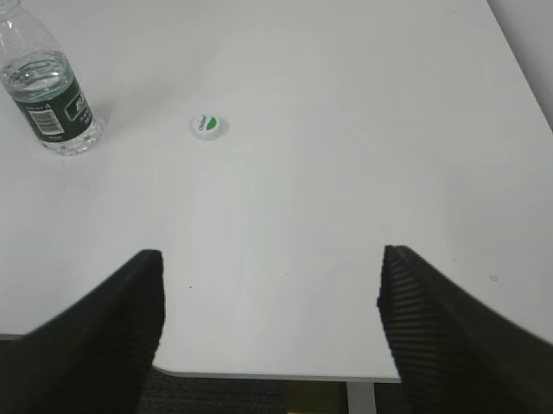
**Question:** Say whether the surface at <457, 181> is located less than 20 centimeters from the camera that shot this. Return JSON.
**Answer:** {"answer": false}

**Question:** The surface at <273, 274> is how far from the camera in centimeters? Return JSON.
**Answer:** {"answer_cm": 37.3}

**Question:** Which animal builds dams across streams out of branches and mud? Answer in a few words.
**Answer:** The beaver

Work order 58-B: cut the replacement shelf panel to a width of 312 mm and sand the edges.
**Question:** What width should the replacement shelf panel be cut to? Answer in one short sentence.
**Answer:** The panel should be cut to a width of 312 mm.

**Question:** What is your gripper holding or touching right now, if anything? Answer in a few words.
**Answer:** Nothing, it's empty

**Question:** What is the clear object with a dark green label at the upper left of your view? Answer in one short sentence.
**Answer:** It is a plastic bottle with clear liquid in it.

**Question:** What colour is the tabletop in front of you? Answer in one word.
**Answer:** White

